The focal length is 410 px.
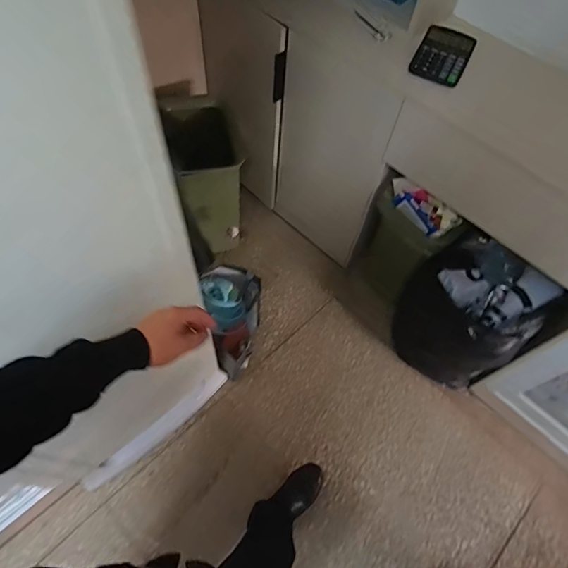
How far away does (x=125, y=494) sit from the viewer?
122.7 cm

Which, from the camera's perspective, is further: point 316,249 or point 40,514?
point 316,249

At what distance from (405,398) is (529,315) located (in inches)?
21.75

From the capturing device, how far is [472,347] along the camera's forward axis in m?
1.125

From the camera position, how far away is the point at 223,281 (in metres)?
1.386

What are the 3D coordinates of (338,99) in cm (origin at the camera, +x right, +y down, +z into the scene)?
(19.6, -66.1, 148.6)

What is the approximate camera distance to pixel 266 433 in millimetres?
1342

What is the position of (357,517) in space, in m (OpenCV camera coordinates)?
(0.223, 0.708, 1.256)

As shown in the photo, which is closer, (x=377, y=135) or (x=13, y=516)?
(x=13, y=516)

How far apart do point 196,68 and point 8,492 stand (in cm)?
136.1

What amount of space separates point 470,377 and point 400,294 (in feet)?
1.175

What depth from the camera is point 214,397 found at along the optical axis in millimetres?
1377

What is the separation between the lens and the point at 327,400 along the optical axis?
1.414m

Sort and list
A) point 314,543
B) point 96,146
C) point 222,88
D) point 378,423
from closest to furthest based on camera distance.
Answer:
point 96,146, point 314,543, point 378,423, point 222,88

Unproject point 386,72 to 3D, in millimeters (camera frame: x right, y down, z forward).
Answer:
(341, -701, 1377)

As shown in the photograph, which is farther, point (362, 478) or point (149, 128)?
point (362, 478)

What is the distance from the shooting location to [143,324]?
0.515m

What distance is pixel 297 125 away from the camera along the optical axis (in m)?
1.575

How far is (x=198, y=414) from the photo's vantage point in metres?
1.351

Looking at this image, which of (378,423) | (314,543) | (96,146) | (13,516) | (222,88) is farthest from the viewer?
(222,88)

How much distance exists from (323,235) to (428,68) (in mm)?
764

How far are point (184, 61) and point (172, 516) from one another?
142.8cm

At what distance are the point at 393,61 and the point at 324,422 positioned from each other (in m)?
1.188
